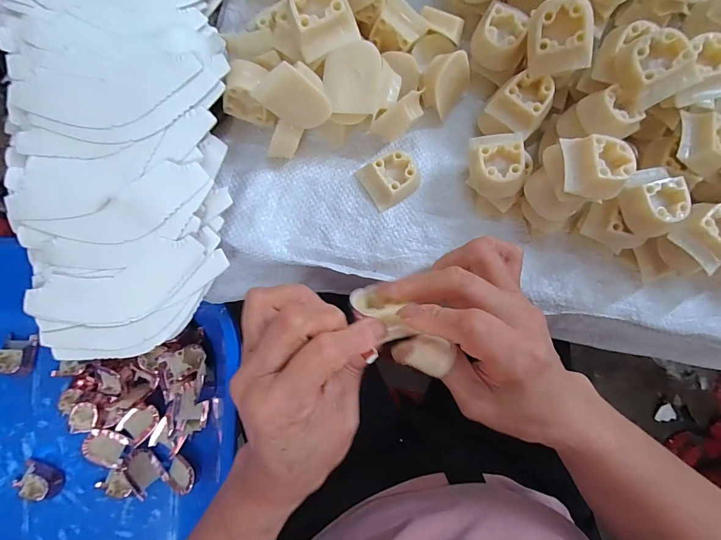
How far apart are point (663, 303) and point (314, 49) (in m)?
0.329

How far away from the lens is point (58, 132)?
23.8cm

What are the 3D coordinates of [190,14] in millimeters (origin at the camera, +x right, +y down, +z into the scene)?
(-123, -185, 267)

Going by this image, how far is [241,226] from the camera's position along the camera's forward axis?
0.895 feet

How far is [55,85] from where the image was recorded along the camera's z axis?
23.6 cm

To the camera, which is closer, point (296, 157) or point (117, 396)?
point (296, 157)

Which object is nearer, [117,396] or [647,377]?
[117,396]

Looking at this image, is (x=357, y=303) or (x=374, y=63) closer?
(x=357, y=303)

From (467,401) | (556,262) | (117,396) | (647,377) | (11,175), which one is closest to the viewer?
(467,401)

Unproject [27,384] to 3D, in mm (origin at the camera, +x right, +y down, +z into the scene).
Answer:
(-437, 150, 484)

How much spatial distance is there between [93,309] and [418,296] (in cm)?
21.7

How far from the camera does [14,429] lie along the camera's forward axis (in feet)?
1.568

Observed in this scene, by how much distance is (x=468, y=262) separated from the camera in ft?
0.666

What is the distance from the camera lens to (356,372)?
8.06 inches

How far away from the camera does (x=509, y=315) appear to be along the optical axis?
0.185 metres

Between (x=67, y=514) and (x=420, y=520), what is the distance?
19.57 inches

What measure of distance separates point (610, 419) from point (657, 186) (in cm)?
15.2

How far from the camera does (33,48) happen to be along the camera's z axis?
235 millimetres

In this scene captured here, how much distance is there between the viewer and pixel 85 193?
0.236 metres

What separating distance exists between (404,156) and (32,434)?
586mm

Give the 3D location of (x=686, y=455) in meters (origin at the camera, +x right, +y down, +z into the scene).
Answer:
(0.917, 0.521, 1.037)

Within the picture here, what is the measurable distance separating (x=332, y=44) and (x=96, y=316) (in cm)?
23.9

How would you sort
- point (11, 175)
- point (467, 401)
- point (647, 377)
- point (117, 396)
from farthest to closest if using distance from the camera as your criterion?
point (647, 377), point (117, 396), point (11, 175), point (467, 401)
